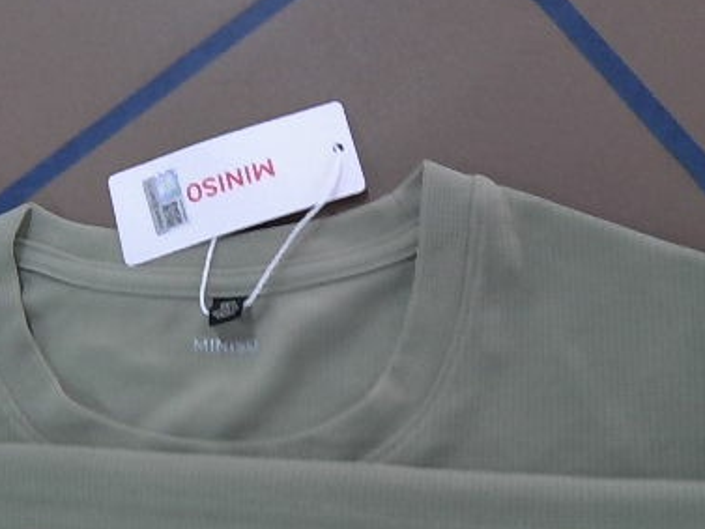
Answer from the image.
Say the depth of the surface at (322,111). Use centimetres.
34.9 centimetres

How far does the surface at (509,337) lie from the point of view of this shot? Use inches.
12.5 inches

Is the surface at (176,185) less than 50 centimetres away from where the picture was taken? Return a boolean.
true

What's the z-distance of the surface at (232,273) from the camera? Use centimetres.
33.5 centimetres

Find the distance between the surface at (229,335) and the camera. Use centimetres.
32.7 centimetres

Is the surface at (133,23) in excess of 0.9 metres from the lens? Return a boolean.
false

